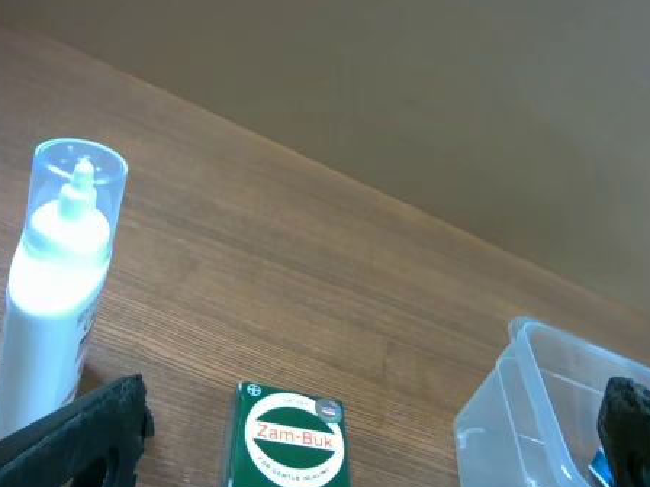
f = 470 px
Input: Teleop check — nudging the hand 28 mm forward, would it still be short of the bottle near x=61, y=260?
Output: Yes.
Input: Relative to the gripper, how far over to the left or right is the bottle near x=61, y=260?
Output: 107 mm left.
